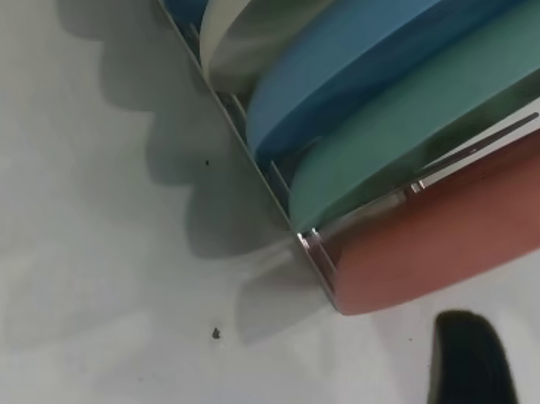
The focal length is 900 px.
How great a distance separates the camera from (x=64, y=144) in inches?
14.84

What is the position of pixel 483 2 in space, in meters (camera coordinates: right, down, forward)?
(0.071, -0.067, 0.300)

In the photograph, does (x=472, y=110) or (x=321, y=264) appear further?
(x=321, y=264)

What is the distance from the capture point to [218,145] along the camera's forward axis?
423 mm

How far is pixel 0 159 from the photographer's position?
1.177 ft

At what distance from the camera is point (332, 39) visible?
0.996 feet

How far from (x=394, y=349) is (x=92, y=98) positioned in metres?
0.189

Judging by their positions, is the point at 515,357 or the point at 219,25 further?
the point at 515,357

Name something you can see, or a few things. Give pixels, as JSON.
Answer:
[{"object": "plate", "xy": [531, 204]}]

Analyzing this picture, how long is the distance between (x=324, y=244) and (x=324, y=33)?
0.458 feet

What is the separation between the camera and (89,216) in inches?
14.69

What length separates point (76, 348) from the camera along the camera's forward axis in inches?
13.87

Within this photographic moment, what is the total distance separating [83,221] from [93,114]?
0.160 ft

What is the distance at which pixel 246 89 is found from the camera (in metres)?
0.397

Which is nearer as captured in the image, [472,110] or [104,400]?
[472,110]

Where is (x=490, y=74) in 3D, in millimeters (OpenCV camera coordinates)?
(70, -40, 284)

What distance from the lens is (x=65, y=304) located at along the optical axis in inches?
14.00
